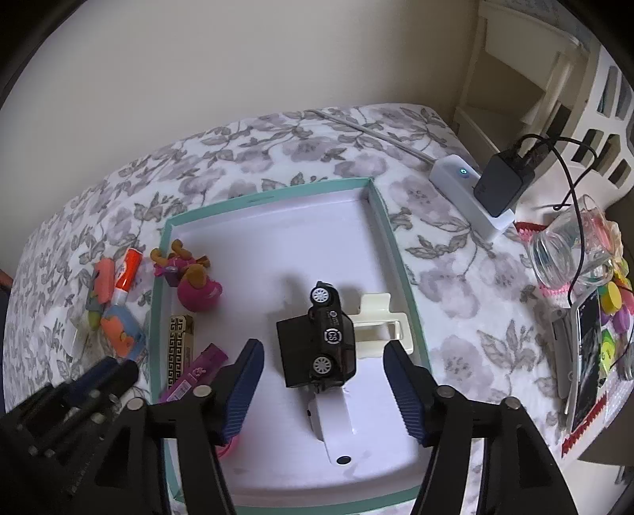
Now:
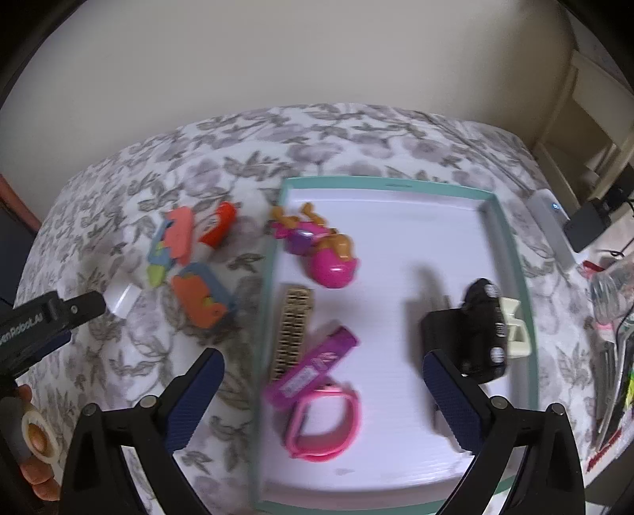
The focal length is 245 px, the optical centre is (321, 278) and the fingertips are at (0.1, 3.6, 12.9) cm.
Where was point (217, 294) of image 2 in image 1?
[129, 329]
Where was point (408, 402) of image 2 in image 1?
[282, 408]
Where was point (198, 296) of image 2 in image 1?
[118, 333]
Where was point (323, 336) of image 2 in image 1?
[199, 353]
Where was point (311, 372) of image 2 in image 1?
[188, 385]
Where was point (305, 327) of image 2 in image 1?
[183, 348]
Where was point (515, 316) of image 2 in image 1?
[391, 310]
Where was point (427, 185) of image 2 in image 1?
[291, 190]
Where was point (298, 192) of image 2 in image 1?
[177, 229]
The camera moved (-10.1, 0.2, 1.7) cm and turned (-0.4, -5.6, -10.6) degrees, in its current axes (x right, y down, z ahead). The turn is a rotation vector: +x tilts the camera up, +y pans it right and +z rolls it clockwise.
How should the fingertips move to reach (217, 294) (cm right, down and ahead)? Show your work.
Match in image 1: (129, 329)
Lens distortion: too large to triangulate
Estimated depth ≈ 19.9 cm
Right of the camera ≈ -9.0 cm
Down from the camera ≈ 1.4 cm
From the fingertips = (right, down, depth) - fingertips = (-9.0, 1.4, 19.9) - (0.1, 3.6, 12.9) = (-9.1, -2.2, 7.0) cm
Between the fingers? no
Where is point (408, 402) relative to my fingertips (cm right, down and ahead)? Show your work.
Match in image 1: (282, 408)
Lens distortion: too large to triangulate
Estimated depth ≈ 16.4 cm
Right of the camera ≈ 6.8 cm
Down from the camera ≈ 9.6 cm
From the fingertips = (right, down, depth) - fingertips = (6.8, 9.6, 16.4) - (0.1, 3.6, 12.9) = (6.7, 6.0, 3.5) cm
Between the fingers? no
